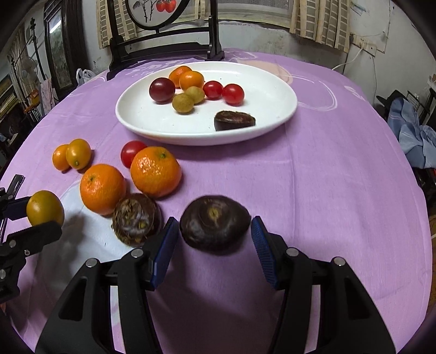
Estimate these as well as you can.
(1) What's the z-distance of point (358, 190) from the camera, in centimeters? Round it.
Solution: It's 13 cm away.
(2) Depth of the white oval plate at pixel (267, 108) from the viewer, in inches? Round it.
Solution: The depth is 8 in.
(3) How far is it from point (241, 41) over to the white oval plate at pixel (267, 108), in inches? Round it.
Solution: Around 35 in, point to point.
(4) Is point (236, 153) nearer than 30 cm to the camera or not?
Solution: Yes.
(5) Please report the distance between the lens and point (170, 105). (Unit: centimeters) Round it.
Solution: That's 22 cm.
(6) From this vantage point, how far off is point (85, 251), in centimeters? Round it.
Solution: Around 10 cm.
